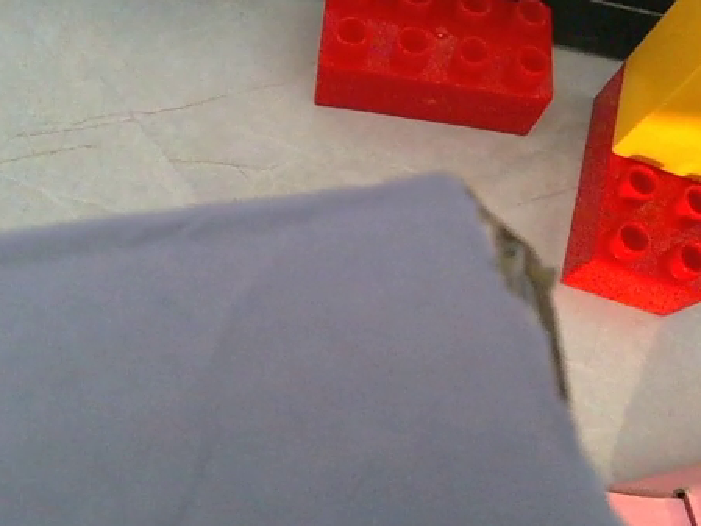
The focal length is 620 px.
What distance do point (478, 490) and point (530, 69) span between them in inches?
4.31

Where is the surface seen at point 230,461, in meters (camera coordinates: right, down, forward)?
(-0.025, 0.042, 0.131)

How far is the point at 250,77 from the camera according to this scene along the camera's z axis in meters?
0.176

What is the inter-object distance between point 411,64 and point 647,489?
0.119 m

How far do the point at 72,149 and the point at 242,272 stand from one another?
5.8 centimetres

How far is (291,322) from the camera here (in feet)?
0.479

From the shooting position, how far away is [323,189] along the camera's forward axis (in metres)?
0.168

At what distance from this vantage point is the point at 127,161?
6.47 inches

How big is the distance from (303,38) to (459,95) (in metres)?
0.051

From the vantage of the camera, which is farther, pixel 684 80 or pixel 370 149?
pixel 370 149

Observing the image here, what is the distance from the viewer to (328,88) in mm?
168

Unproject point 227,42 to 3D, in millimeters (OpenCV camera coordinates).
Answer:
(-35, -63, 179)

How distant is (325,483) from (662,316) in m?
0.104

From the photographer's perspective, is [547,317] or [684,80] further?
[547,317]

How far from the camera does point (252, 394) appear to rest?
13.7cm

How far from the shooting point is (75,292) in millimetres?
147

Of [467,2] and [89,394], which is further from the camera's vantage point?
[467,2]

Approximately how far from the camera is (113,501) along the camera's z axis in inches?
5.03

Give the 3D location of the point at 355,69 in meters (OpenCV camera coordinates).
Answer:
(0.001, -0.050, 0.160)

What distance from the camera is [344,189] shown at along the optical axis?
0.552ft
